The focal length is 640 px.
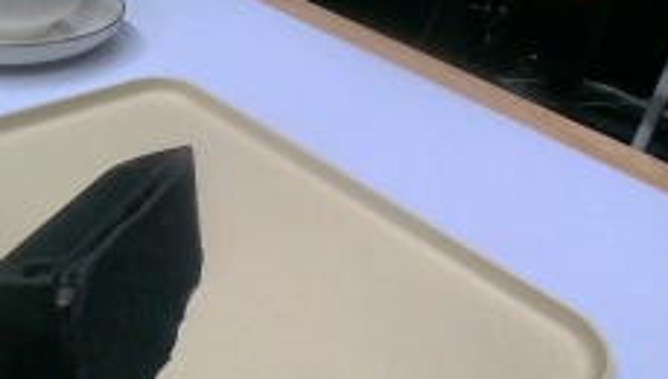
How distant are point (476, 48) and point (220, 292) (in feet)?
5.951

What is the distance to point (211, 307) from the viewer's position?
0.323 metres

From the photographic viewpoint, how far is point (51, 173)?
39.4 cm

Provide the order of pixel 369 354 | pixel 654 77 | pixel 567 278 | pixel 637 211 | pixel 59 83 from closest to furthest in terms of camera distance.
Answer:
pixel 369 354 < pixel 567 278 < pixel 637 211 < pixel 59 83 < pixel 654 77

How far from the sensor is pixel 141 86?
1.586 ft

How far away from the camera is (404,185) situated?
43.8 centimetres

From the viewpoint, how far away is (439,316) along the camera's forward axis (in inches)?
13.27

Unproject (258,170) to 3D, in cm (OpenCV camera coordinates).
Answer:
(-4.9, -1.3, 42.5)

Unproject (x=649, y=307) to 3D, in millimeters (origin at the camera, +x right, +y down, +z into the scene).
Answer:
(189, 71, 369)

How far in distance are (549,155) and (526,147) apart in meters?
0.020

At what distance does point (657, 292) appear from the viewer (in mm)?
380

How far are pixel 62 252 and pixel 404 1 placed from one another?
1815mm

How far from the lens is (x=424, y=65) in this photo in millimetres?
670

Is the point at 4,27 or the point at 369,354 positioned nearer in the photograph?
the point at 369,354

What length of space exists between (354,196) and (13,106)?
0.245 metres

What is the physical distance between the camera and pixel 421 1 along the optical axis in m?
1.759

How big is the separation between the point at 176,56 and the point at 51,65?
97 mm

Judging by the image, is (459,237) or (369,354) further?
(459,237)

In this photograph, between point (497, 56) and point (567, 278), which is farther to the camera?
point (497, 56)

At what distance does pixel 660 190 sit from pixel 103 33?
1.557 ft

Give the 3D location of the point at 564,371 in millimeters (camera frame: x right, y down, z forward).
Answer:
(117, 92, 317)

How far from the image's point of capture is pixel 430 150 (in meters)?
0.484

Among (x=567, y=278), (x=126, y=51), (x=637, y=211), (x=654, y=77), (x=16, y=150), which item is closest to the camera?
(x=567, y=278)
